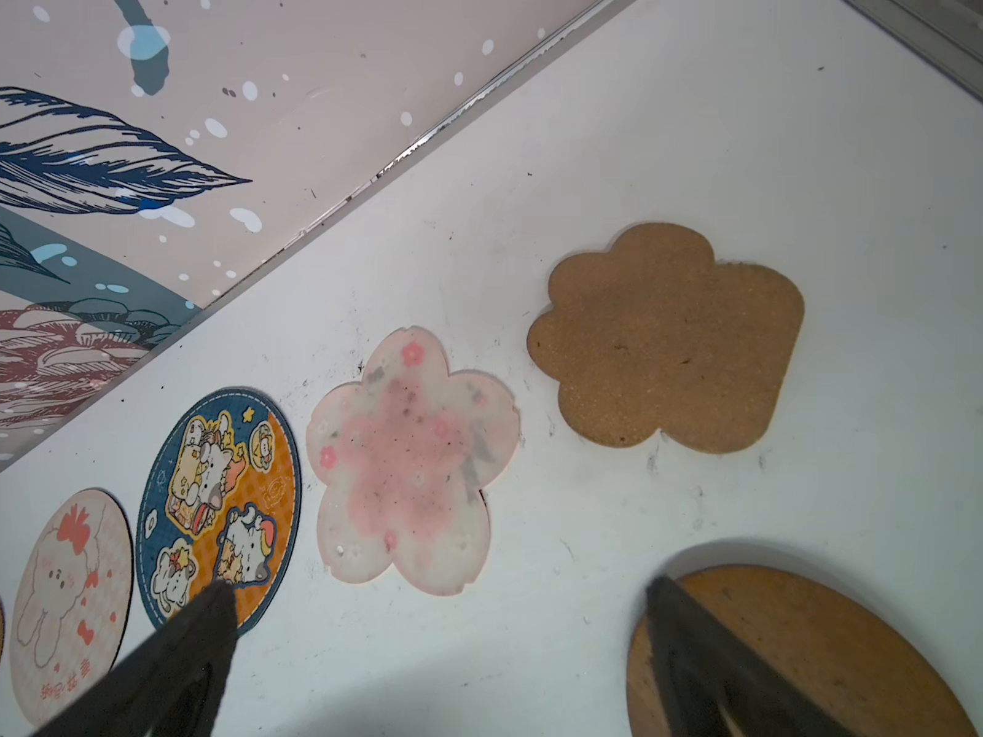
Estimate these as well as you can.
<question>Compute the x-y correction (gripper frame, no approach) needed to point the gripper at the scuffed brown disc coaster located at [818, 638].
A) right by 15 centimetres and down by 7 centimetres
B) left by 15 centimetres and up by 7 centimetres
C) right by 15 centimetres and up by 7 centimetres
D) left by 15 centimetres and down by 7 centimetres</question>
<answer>A) right by 15 centimetres and down by 7 centimetres</answer>
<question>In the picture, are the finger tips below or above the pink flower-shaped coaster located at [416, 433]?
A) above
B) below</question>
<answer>B) below</answer>
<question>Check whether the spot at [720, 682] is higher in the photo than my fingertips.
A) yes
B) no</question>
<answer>B) no</answer>
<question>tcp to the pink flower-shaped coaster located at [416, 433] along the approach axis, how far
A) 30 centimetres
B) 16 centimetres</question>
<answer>B) 16 centimetres</answer>
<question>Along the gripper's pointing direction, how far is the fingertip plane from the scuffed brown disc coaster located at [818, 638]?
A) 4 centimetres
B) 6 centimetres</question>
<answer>A) 4 centimetres</answer>
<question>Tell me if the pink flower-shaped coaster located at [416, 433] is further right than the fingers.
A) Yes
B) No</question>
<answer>B) No</answer>
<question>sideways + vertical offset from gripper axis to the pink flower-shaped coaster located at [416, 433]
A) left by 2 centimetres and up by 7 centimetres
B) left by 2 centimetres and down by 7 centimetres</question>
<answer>B) left by 2 centimetres and down by 7 centimetres</answer>
